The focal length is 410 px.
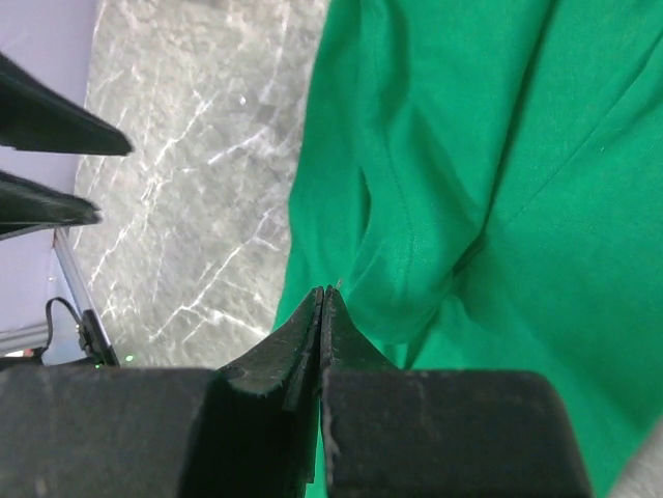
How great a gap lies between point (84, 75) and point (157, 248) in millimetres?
310

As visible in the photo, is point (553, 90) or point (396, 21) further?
point (396, 21)

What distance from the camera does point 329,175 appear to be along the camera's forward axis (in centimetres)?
22.7

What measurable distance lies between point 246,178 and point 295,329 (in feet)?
0.72

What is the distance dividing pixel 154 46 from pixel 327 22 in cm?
25.1

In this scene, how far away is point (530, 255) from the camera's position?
164 millimetres

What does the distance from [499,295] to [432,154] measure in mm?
68

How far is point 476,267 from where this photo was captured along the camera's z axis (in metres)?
0.18

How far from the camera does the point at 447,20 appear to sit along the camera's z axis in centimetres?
17.5

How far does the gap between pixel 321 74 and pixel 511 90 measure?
0.342ft

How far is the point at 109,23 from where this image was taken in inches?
17.90

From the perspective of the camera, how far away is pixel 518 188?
6.47 inches

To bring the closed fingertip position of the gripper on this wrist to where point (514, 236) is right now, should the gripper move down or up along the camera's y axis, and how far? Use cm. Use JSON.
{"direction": "up", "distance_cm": 2.3}

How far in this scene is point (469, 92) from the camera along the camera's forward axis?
0.17m

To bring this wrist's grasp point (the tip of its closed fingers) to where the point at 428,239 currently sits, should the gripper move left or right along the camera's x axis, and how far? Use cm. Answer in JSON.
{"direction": "right", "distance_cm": 4.2}

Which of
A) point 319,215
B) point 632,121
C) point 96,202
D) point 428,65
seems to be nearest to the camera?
point 632,121

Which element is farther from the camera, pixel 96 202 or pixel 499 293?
pixel 96 202

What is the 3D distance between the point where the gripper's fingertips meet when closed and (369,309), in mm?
41

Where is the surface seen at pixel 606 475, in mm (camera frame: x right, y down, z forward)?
(102, 87, 154)

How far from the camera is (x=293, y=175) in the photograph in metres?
0.27

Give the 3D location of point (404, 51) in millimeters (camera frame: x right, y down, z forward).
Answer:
(30, -91, 189)

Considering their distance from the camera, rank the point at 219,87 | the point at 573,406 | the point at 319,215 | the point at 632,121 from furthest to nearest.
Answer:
the point at 219,87 → the point at 319,215 → the point at 573,406 → the point at 632,121

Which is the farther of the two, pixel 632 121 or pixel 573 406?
pixel 573 406

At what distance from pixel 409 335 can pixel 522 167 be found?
91 millimetres

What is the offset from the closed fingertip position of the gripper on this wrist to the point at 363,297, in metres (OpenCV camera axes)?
(0.016, 0.005, 0.037)

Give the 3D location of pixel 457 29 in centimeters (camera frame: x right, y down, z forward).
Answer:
(5.0, -9.3, 17.2)

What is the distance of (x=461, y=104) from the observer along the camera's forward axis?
0.567 feet
